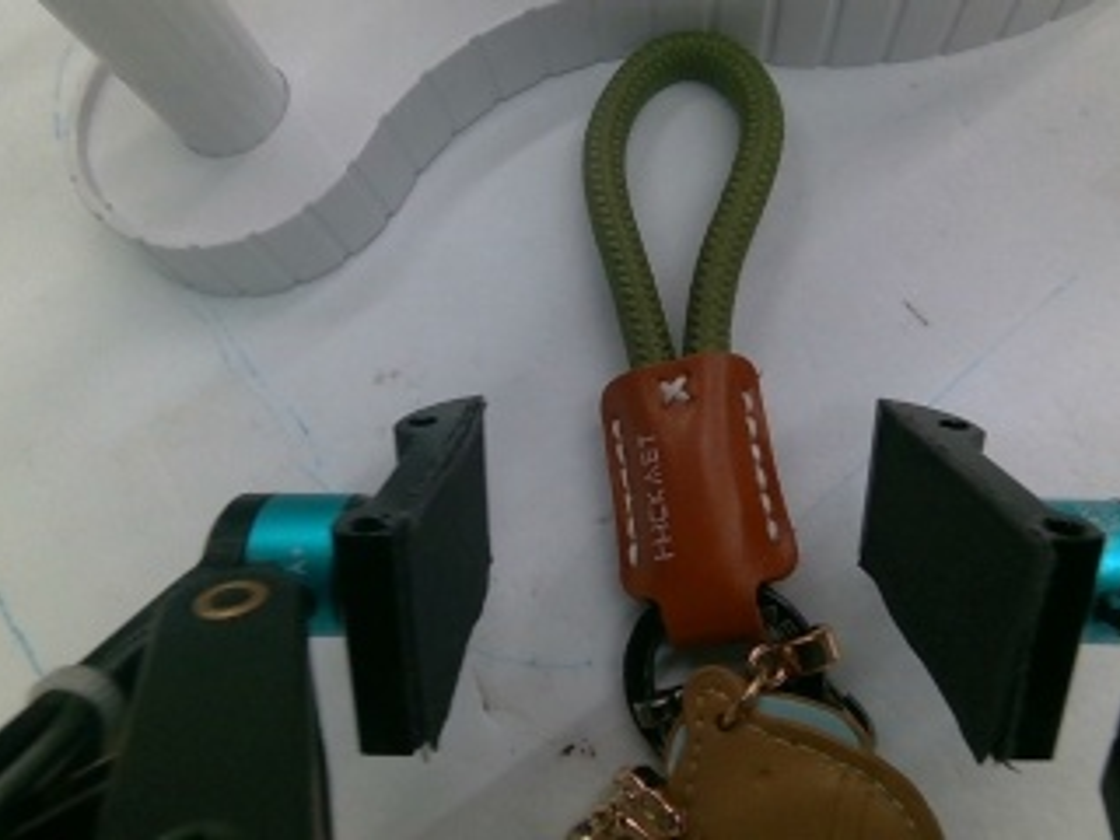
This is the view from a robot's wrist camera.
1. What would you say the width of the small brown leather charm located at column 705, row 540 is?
2.3 cm
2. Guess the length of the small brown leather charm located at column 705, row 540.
3.9 cm
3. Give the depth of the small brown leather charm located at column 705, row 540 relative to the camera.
10.2 cm
